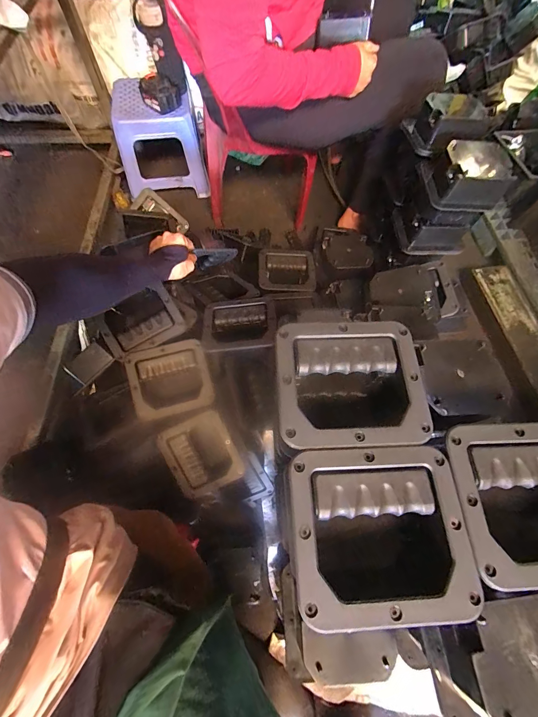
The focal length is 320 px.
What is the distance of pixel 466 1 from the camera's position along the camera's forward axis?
4.277ft

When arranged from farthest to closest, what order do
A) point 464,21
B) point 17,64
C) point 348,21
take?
point 464,21
point 17,64
point 348,21

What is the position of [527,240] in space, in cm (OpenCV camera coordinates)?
(87.6, -40.1, 107.1)

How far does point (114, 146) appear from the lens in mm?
1233

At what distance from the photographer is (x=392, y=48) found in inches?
28.77

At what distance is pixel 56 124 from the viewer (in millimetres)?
1221

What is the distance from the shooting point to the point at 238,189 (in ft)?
4.15

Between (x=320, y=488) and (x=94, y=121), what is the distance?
156.0 centimetres

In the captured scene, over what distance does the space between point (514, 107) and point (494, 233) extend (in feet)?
2.19

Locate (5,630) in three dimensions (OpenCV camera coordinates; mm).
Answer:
(-234, 242, 281)

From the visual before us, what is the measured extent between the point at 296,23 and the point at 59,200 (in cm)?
117.9

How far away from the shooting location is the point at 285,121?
757mm

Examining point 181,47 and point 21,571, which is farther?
point 181,47

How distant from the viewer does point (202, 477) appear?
2.035ft

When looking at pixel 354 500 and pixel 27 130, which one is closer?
pixel 354 500

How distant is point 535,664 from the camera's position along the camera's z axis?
0.28 metres

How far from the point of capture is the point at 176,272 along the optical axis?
0.60 metres

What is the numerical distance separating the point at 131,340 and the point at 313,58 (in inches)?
26.68

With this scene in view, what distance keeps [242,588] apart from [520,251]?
1.30m

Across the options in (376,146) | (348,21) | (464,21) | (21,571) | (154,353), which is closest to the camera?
(21,571)

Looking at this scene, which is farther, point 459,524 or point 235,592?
point 235,592

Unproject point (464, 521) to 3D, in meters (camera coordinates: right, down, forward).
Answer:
(0.169, 0.142, 0.274)

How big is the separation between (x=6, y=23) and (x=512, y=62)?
5.541 ft
